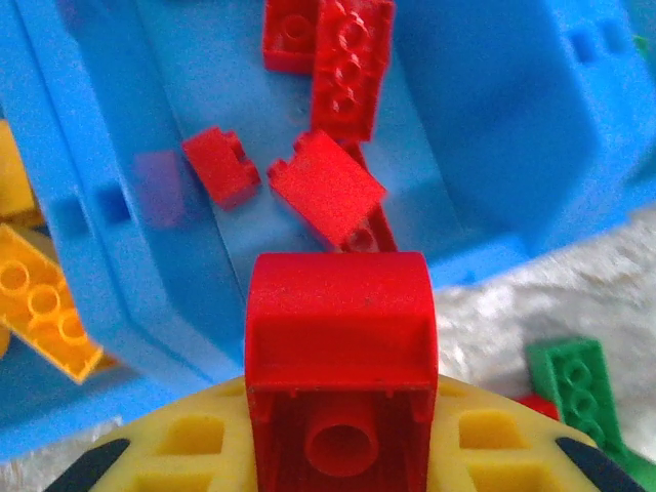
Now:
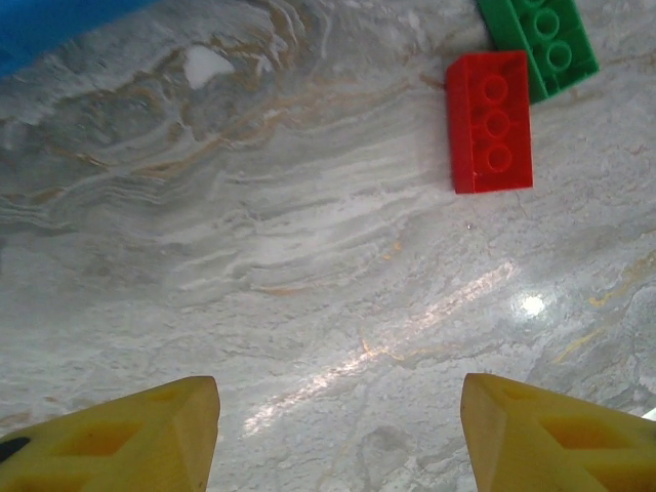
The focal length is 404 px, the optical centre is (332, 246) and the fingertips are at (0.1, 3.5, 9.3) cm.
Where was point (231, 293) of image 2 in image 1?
out of view
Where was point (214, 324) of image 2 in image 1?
out of view
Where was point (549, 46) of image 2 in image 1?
[583, 420]
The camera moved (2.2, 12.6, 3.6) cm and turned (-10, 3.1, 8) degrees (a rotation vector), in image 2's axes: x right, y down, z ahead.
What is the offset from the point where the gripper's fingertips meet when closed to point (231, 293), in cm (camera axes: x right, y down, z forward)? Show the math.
Match in image 1: out of view, so can't triangulate
Depth ≈ 19.9 cm
Right of the camera = (x - centre x) × depth / focal length = (231 - 332) × 19.9 / 404 = -5.0 cm
Down from the camera = (y - centre y) × depth / focal length = (293 - 246) × 19.9 / 404 = 2.3 cm
Offset = (right, down, depth) - fingertips = (-5.0, 2.3, 19.9) - (0.1, 3.5, 9.3) = (-5.1, -1.2, 10.6) cm
Between the fingers? no
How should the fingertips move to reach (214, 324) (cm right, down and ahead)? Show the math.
Match in image 1: out of view, so can't triangulate
Depth ≈ 19.9 cm
Right of the camera = (x - centre x) × depth / focal length = (214 - 332) × 19.9 / 404 = -5.8 cm
Down from the camera = (y - centre y) × depth / focal length = (324 - 246) × 19.9 / 404 = 3.8 cm
Offset = (right, down, depth) - fingertips = (-5.8, 3.8, 19.9) - (0.1, 3.5, 9.3) = (-5.9, 0.3, 10.6) cm
Between the fingers? no
